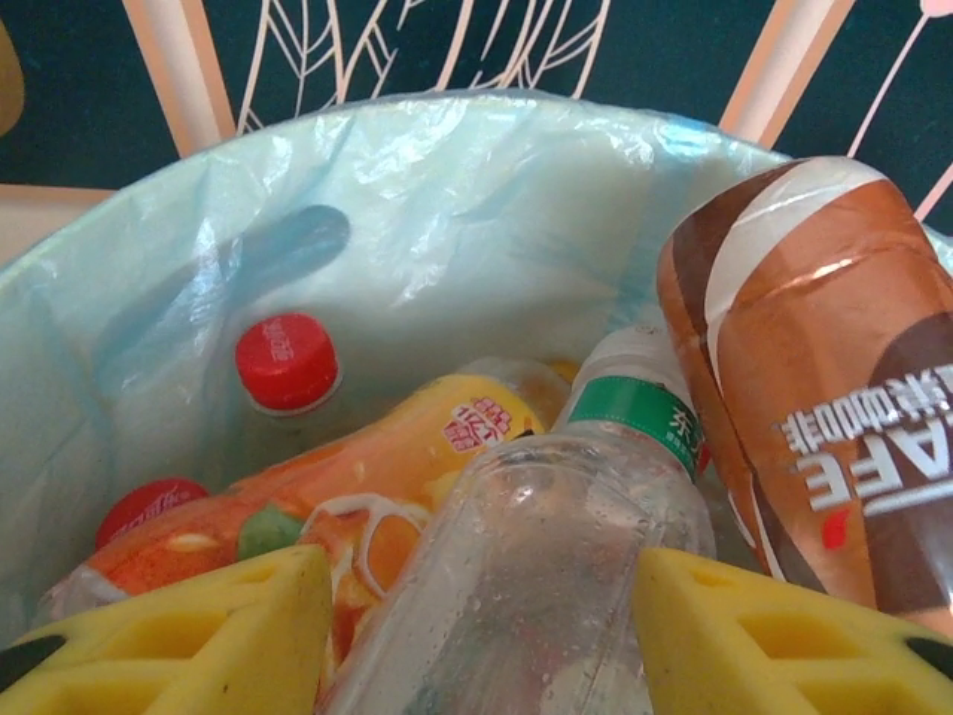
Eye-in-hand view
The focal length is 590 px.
will need to grip the red cap at (286, 361), how wide is it
No need to be exact. 29 millimeters
Guess how far the red cap at (286, 361) is from the lens. No need to be exact. 182 millimeters
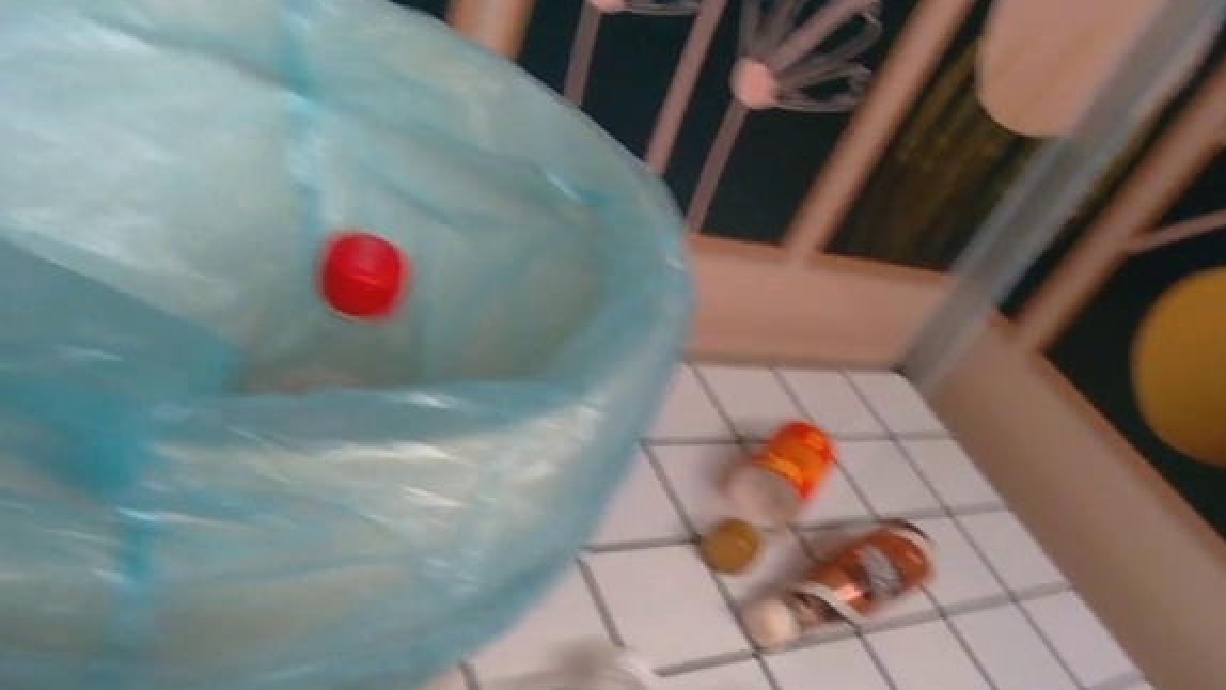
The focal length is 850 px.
Guess how far the white cap at (765, 618) is from the lens. No need to be exact. 571 millimeters
